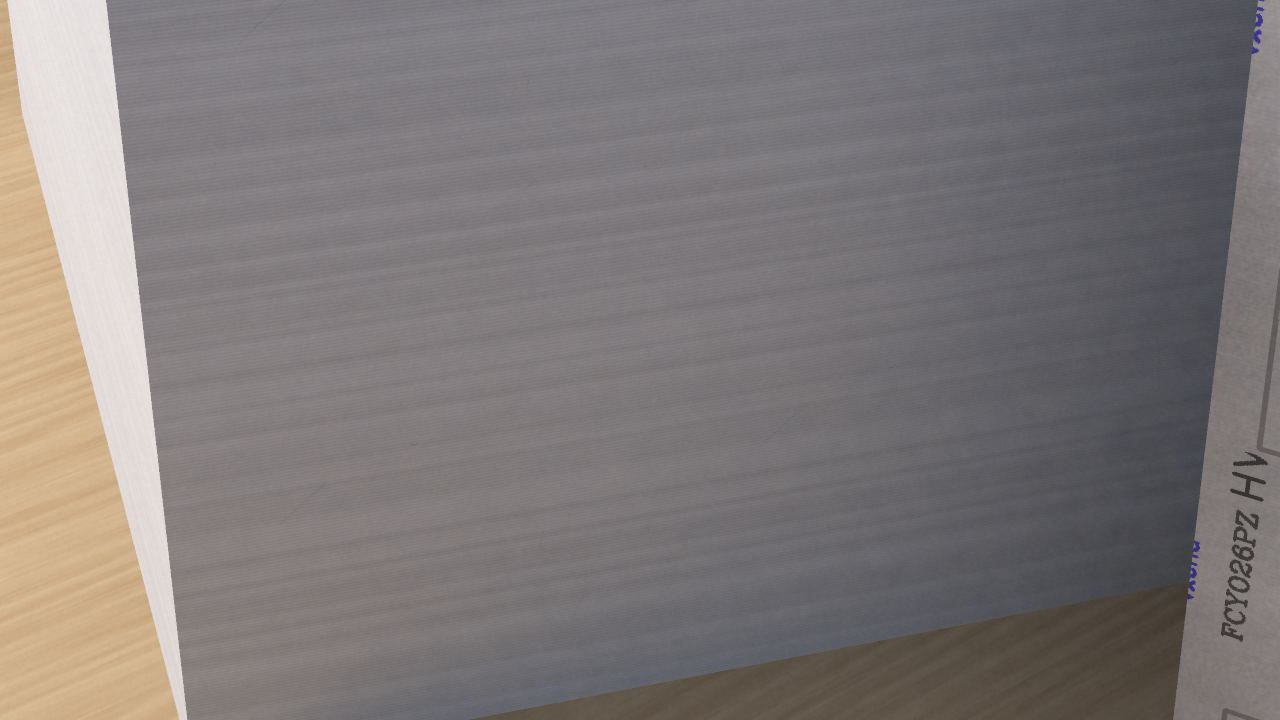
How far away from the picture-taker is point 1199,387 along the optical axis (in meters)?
0.474

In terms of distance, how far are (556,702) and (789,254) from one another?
0.308 feet

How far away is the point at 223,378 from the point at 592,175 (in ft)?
0.222

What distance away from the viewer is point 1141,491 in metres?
0.482

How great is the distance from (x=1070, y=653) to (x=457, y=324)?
13.7 cm

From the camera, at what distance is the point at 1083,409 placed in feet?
1.537

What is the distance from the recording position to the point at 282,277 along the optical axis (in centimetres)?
40.7

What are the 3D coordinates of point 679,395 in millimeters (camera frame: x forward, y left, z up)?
(440, -7, -6)

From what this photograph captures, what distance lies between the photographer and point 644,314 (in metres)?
0.431

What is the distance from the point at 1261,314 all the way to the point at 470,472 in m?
0.134

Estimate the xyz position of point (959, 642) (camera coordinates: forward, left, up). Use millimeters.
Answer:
(479, -60, -53)

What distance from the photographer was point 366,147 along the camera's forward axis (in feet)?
1.315

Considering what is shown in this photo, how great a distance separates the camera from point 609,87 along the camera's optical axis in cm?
40.9

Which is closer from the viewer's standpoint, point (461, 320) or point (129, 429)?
point (461, 320)

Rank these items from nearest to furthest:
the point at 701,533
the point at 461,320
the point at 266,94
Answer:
the point at 266,94 < the point at 461,320 < the point at 701,533

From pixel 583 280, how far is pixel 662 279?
0.014 metres

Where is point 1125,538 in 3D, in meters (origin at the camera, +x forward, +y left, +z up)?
(0.486, -0.092, -0.034)

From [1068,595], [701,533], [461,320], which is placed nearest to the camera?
[461,320]

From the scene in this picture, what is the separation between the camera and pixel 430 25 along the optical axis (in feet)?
1.295

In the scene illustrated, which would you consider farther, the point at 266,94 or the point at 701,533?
the point at 701,533

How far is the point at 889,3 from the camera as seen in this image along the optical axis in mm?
417

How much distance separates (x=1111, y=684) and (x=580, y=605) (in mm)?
98
